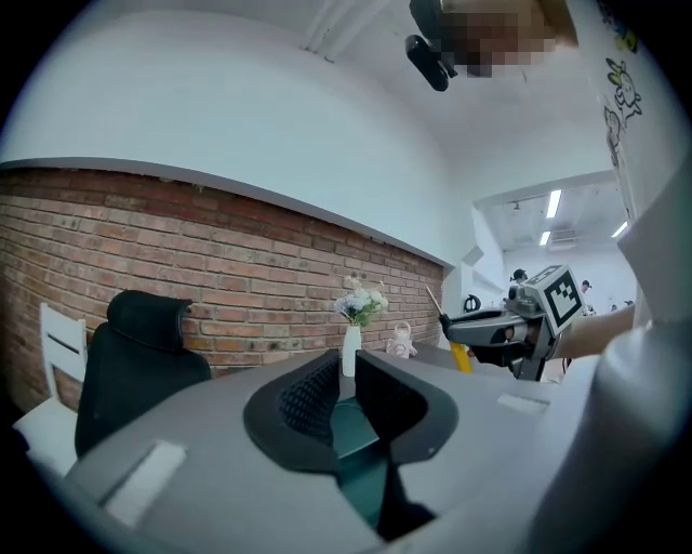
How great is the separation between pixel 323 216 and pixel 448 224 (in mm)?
1261

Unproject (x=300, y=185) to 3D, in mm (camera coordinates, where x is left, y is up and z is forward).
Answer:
(179, 339, 573)

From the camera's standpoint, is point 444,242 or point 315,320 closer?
point 315,320

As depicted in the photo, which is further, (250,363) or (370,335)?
(370,335)

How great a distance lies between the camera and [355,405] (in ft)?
1.08

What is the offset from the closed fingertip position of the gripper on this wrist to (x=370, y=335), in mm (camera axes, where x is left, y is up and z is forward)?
(-130, -311, 798)

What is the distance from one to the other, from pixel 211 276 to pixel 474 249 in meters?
1.89

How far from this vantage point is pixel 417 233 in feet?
3.35

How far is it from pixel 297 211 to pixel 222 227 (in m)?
0.31

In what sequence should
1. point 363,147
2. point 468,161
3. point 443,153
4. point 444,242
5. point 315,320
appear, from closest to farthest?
1. point 315,320
2. point 363,147
3. point 444,242
4. point 468,161
5. point 443,153

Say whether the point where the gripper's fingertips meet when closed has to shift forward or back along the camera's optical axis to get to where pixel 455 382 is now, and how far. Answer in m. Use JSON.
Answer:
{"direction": "back", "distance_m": 0.053}

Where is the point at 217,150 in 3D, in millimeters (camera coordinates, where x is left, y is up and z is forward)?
(443, 422, 394)

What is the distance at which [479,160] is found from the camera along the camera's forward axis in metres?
1.34

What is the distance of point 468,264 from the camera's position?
4.888ft

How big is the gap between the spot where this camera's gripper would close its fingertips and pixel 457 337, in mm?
162

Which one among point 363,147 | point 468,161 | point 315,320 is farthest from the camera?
point 468,161

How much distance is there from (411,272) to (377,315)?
0.46 metres

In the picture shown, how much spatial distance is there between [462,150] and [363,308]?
234.8 centimetres

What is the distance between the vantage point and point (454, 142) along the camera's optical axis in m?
1.58

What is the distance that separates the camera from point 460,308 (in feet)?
4.33

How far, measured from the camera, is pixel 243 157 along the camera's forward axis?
449mm

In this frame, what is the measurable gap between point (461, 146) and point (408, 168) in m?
1.39

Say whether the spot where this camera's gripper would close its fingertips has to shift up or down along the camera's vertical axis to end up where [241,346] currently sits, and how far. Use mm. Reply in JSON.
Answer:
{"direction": "down", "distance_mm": 231}

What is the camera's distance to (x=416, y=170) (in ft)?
3.63

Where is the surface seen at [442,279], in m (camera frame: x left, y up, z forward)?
(-0.961, -0.064, 1.495)

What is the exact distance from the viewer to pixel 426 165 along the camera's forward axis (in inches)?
48.51

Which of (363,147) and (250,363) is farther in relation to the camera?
(363,147)
